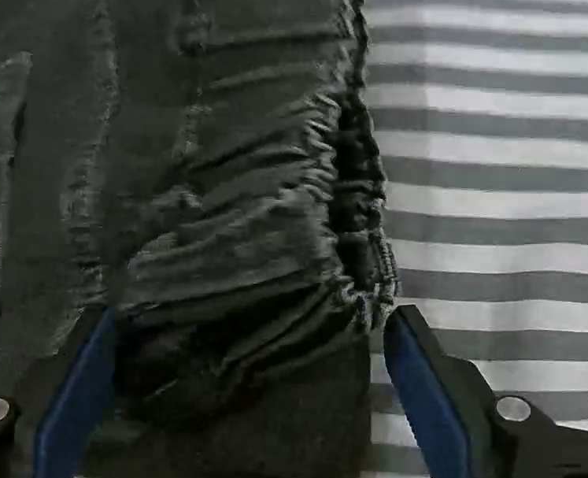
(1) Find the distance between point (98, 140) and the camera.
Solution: 5.3 inches
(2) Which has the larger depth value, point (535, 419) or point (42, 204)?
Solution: Point (42, 204)
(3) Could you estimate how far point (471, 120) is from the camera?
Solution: 5.6 inches
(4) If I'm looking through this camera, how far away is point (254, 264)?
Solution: 3.7 inches
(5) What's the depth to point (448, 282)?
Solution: 5.1 inches
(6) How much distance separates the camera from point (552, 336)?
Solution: 4.7 inches
